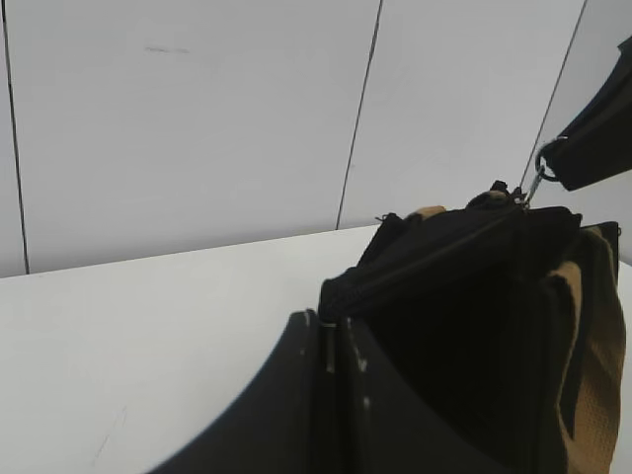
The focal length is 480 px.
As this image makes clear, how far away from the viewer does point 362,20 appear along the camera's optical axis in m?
0.58

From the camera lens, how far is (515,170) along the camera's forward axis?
2.935 ft

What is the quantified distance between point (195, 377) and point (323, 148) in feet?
1.14

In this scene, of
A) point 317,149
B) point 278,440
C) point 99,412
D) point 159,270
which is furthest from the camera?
point 317,149

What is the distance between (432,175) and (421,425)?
0.72 metres

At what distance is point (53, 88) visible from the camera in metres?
0.44

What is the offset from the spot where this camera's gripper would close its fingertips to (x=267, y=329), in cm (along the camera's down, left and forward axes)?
(6.5, 4.8, 32.8)

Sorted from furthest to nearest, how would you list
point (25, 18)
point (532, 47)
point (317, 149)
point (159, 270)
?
point (532, 47)
point (317, 149)
point (159, 270)
point (25, 18)

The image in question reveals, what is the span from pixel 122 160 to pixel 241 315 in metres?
0.20

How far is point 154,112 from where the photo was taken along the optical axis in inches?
19.58

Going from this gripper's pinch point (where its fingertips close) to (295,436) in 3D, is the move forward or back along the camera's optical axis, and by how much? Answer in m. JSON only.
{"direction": "back", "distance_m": 0.051}

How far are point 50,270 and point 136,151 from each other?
0.498ft

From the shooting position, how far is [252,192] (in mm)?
599

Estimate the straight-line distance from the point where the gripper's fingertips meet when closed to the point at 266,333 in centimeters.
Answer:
33.4

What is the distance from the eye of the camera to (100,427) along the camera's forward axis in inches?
12.89

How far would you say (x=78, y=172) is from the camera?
1.585 feet

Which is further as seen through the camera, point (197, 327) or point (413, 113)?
point (413, 113)

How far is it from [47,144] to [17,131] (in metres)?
0.03

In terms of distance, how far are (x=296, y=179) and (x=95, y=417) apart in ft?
1.22

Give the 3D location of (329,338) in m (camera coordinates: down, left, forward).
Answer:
(0.025, -0.003, 0.105)

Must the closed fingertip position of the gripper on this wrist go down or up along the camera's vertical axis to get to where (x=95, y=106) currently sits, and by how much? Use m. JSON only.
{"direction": "up", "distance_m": 0.144}

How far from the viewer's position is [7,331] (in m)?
0.40

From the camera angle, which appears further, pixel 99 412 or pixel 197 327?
pixel 197 327

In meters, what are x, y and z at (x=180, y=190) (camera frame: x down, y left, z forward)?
(-0.035, 0.153, 0.547)

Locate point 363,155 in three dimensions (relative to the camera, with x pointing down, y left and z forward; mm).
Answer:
(-91, -66, 673)

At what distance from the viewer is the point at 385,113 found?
662 mm

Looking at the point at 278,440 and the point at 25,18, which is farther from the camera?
the point at 25,18
